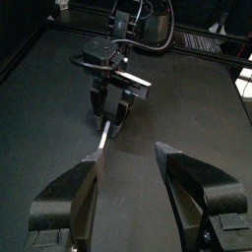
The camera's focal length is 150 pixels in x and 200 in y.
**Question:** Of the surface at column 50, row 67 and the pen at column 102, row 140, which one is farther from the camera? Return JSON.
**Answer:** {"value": "surface at column 50, row 67"}

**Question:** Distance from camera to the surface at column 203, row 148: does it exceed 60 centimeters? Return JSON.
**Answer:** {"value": false}

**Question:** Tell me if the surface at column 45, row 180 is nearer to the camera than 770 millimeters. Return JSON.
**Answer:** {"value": true}

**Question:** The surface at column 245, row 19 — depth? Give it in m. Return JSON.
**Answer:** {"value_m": 0.687}

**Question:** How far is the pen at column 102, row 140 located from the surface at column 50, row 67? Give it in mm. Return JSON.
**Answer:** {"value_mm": 287}

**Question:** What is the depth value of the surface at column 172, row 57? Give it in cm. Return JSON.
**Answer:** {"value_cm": 60.2}

